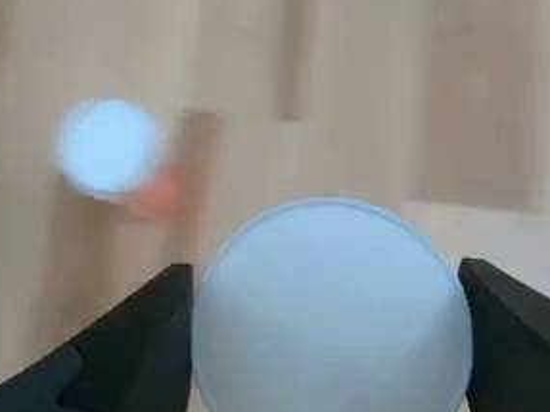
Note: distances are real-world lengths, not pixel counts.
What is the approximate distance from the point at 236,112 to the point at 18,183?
0.281 ft

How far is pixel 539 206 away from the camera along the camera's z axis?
0.226 meters

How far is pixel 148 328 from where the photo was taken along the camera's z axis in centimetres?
8.0

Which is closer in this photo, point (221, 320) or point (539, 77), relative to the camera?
point (221, 320)

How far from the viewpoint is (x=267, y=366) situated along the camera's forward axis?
0.094m

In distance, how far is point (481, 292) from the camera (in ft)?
0.302

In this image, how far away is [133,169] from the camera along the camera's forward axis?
0.165 metres

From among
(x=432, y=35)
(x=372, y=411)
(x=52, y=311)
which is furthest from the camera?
(x=432, y=35)

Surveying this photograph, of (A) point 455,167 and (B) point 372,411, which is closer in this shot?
(B) point 372,411

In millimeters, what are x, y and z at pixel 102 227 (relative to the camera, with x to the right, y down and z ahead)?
(-63, 8, 224)

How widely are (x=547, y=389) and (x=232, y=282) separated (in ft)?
0.151

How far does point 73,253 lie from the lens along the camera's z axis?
0.222 m

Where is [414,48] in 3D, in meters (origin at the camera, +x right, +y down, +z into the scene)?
(0.054, -0.060, 0.238)

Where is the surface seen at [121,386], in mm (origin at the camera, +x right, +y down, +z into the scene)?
(-17, 20, 69)

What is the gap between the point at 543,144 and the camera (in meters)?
0.231

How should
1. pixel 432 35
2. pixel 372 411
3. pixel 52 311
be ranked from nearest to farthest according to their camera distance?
1. pixel 372 411
2. pixel 52 311
3. pixel 432 35

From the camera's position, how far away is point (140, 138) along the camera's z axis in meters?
0.167

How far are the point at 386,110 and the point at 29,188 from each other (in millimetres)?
136

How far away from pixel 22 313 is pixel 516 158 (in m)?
0.187

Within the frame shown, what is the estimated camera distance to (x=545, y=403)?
71mm

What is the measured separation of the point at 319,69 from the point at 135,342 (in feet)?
0.582
